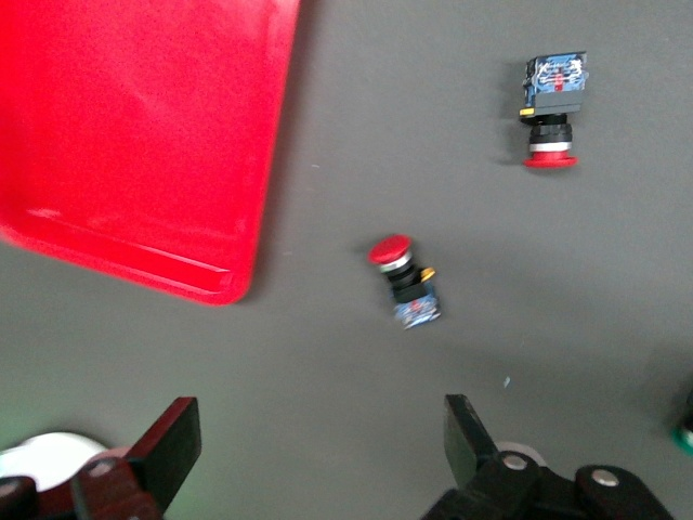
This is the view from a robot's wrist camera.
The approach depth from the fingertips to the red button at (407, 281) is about 0.199 metres.
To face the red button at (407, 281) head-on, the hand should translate 0.059 metres right and 0.031 metres up.
